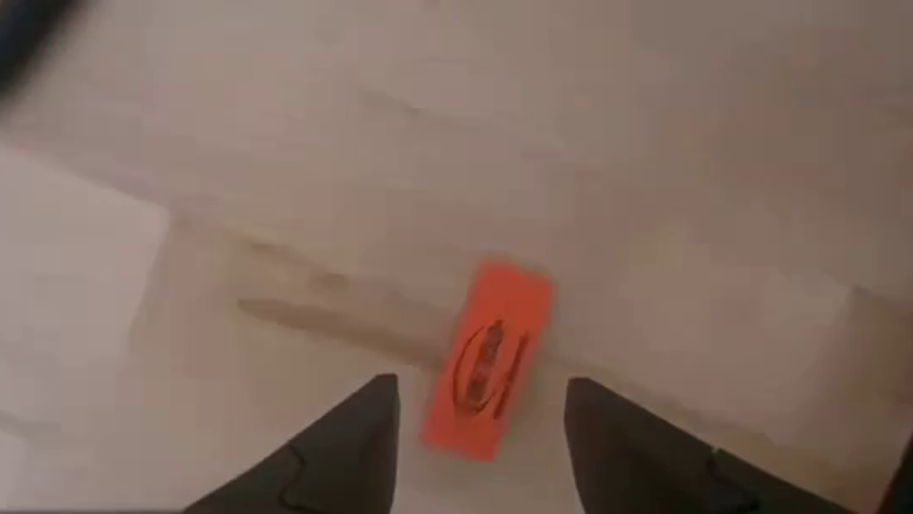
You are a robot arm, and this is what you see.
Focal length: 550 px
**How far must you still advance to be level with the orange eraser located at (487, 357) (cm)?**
~3.7 centimetres

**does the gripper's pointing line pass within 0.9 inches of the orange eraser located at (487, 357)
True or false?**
true

